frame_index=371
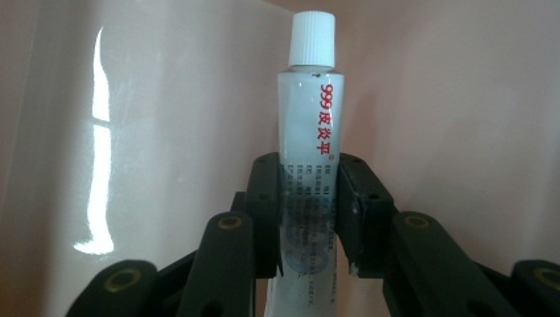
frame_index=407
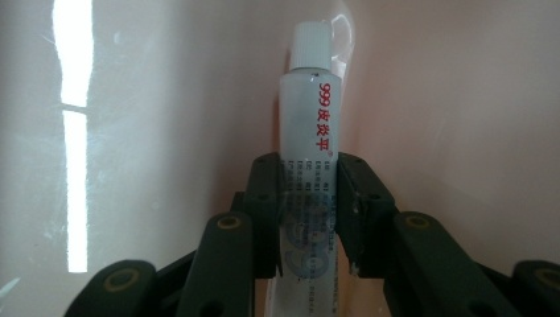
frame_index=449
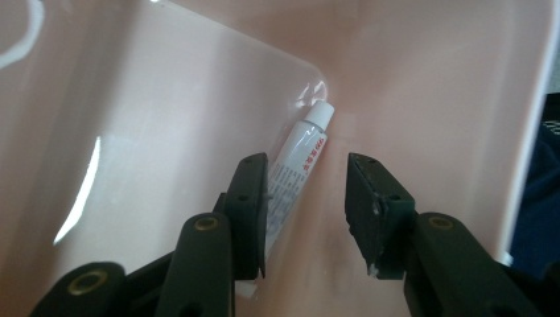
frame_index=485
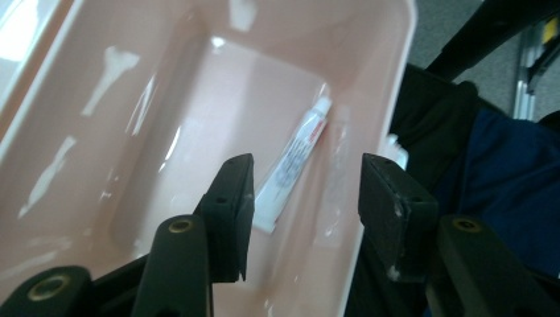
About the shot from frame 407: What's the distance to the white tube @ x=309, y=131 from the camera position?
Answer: 9.4cm
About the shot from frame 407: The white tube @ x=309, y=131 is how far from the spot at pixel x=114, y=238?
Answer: 8.7cm
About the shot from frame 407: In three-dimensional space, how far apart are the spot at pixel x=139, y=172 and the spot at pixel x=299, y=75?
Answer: 7.2cm
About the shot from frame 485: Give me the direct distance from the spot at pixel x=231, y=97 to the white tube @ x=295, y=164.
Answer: 8.5cm
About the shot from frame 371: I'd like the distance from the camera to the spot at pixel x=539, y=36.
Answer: 7.0cm
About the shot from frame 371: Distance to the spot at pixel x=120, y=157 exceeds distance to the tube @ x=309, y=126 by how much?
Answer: 4.8cm
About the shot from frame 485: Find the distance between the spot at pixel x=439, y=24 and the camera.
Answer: 127.9cm
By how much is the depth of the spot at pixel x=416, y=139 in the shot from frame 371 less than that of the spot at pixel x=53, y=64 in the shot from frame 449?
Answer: 3.8cm
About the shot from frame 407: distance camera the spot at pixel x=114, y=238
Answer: 11.2cm
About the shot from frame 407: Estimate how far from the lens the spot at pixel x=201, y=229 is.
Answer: 12.4cm
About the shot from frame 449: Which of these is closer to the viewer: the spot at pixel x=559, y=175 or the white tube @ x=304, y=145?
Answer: The white tube @ x=304, y=145
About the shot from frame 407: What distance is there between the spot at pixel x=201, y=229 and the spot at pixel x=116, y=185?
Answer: 3.8cm
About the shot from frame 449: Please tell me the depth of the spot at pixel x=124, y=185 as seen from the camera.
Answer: 15.8cm
